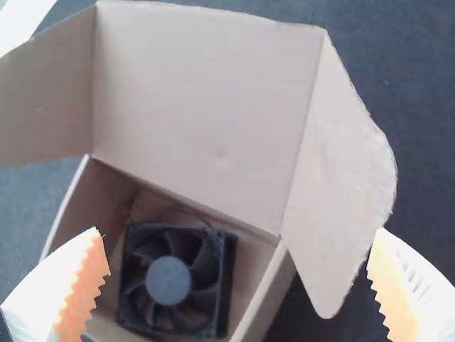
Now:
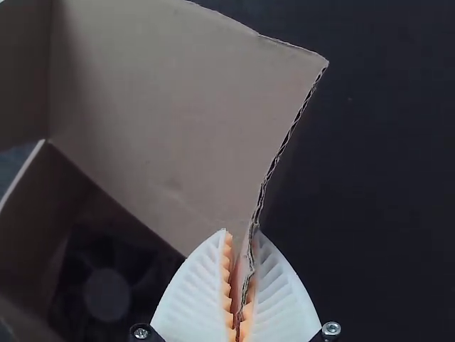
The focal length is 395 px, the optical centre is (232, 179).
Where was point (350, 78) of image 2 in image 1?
[381, 66]
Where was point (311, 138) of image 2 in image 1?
hidden
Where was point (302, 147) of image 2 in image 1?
hidden
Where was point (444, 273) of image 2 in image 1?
out of view
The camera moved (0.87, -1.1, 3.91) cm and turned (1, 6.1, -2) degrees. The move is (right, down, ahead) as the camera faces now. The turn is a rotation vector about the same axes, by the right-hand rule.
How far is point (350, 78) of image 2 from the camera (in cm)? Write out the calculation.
Match in image 1: (381, 66)
Lens distortion: too large to triangulate
Depth by eye: about 33.8 cm
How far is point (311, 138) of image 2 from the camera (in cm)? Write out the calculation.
Match in image 1: hidden, so can't triangulate
Depth by eye: about 32.3 cm
